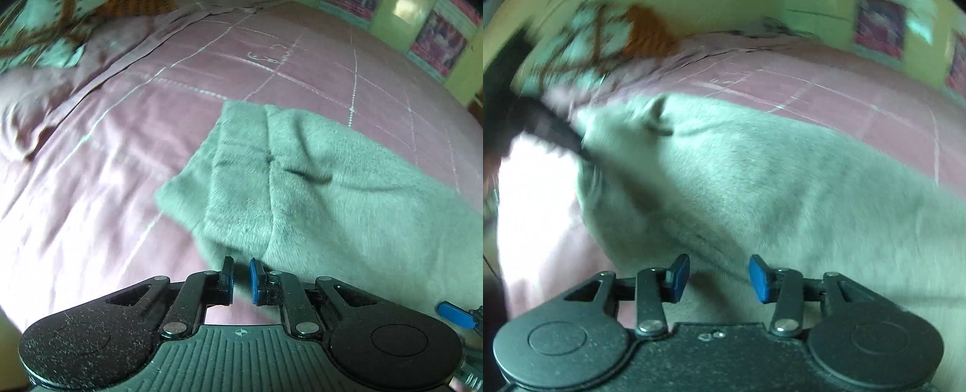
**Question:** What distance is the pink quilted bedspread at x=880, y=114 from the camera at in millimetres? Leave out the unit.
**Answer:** 393

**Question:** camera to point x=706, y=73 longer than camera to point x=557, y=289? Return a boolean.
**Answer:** True

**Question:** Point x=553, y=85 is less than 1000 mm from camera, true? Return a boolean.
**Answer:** True

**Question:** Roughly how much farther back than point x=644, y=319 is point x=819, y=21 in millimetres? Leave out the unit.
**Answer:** 1205

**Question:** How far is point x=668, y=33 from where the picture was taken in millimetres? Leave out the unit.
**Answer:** 643

